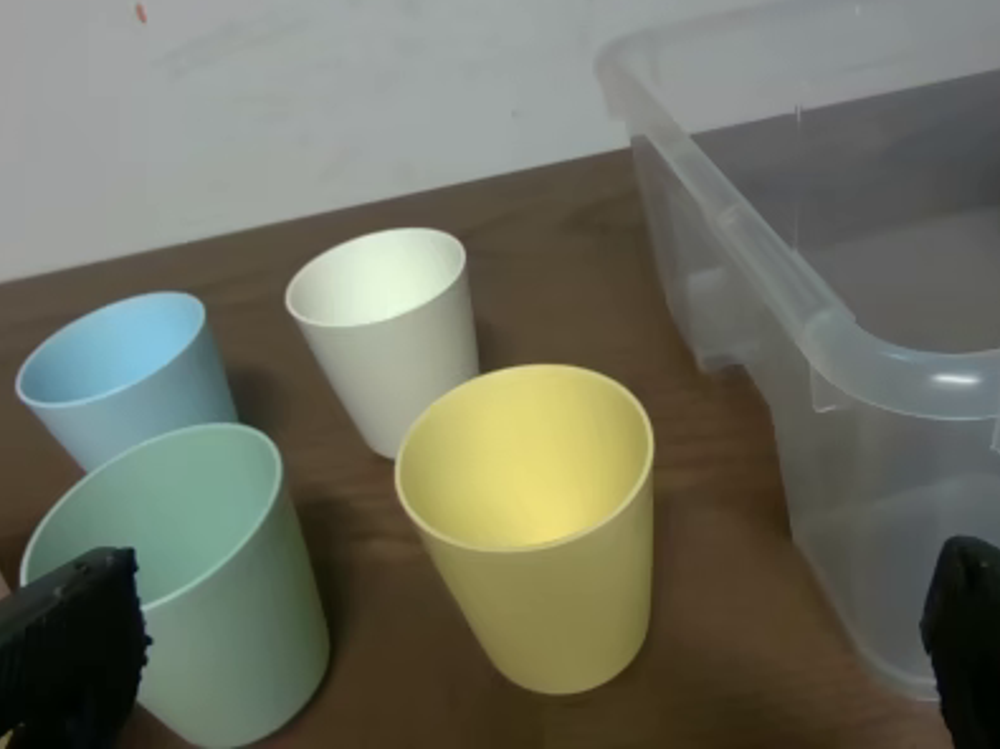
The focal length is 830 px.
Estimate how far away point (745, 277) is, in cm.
20.7
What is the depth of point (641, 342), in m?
0.404
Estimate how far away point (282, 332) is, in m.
0.478
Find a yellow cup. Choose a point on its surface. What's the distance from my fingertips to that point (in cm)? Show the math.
Where the fingertips would meet: pixel (508, 586), depth ~ 9.5 cm
Yellow cup: pixel (525, 456), depth ~ 28.2 cm
Ahead = object depth - fingertip depth = 28.2 - 9.5 = 18.7 cm
Right of the fingertips ~ 0.4 cm
Down from the fingertips ~ 2.1 cm
Distance = sqrt(ahead**2 + right**2 + down**2) = sqrt(18.7**2 + 0.4**2 + 2.1**2) = 18.8 cm
